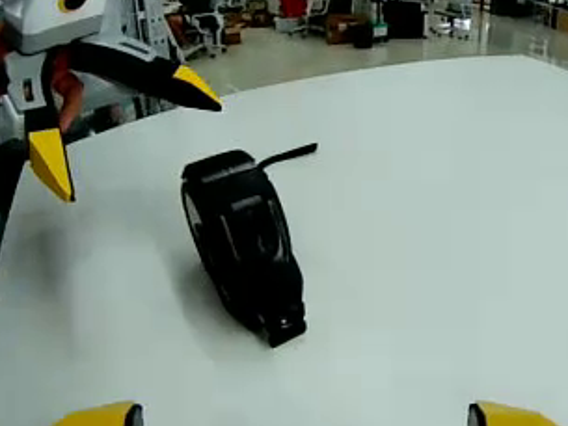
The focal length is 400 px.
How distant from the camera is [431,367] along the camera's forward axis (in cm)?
18.5

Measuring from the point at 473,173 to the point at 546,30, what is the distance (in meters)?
5.968

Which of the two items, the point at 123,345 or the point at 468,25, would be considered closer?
the point at 123,345

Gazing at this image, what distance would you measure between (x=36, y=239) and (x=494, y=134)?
1.657ft

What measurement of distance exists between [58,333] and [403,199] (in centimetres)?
28.0

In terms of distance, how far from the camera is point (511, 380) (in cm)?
16.9

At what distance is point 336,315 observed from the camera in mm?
223

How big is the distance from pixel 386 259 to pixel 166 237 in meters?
0.166

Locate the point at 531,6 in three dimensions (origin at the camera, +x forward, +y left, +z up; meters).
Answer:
(4.516, -3.698, 3.191)

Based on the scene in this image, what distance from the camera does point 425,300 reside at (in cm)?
22.5

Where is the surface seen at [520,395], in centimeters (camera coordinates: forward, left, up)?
(16.0, -12.1, -9.4)

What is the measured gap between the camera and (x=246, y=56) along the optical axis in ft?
13.199

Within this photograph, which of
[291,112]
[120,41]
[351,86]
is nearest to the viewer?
[120,41]

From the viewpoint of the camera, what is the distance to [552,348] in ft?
0.589

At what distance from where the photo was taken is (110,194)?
1.196 feet

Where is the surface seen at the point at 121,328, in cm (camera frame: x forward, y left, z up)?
(22.4, 10.2, -7.1)

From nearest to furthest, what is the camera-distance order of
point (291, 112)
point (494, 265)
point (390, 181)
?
point (494, 265)
point (390, 181)
point (291, 112)

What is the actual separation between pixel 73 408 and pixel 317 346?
143 millimetres

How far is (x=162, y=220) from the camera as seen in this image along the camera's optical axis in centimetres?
31.9

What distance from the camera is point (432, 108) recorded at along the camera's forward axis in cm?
49.4

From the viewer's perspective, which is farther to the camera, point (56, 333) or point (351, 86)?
point (351, 86)

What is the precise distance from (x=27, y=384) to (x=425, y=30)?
5.311 m

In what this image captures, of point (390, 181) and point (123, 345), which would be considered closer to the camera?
point (123, 345)
